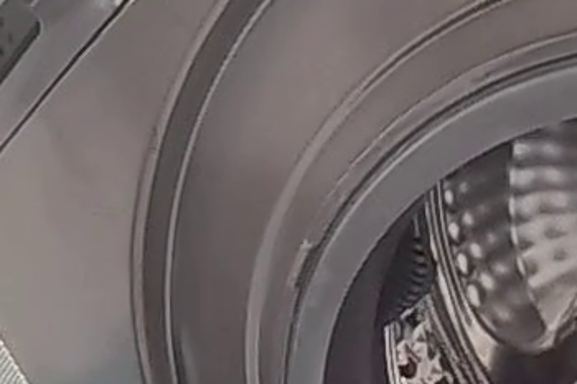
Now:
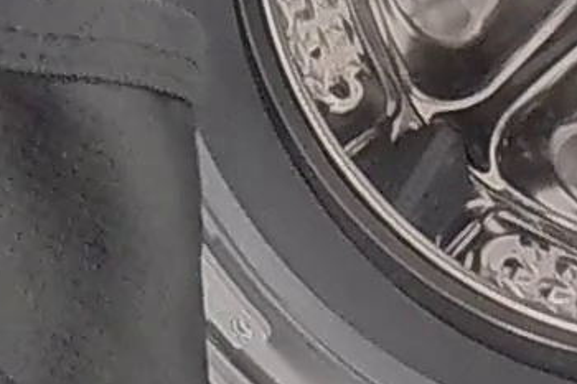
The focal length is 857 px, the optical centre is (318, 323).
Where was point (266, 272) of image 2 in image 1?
out of view
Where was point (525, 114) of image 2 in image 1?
out of view
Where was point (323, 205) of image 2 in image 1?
out of view
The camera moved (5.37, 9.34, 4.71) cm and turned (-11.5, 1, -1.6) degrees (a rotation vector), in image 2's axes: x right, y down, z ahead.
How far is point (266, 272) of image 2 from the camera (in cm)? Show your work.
Match in image 1: out of view, so can't triangulate
Estimated depth ≈ 33.9 cm
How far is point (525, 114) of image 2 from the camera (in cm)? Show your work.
Match in image 1: out of view, so can't triangulate
Estimated depth ≈ 56.1 cm
